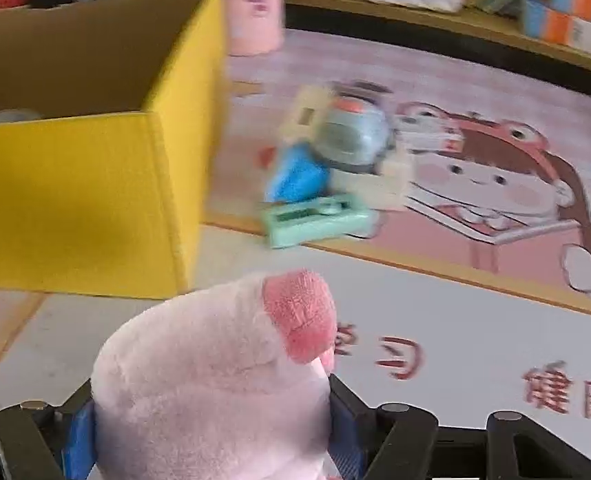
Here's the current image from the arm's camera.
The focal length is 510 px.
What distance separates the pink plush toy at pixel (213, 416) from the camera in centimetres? 10.3
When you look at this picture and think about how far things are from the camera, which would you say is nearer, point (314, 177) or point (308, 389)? point (308, 389)
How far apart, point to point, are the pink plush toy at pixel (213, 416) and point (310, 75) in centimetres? 44.6
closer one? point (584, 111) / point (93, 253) point (93, 253)
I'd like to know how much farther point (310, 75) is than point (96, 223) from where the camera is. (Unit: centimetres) 26.0
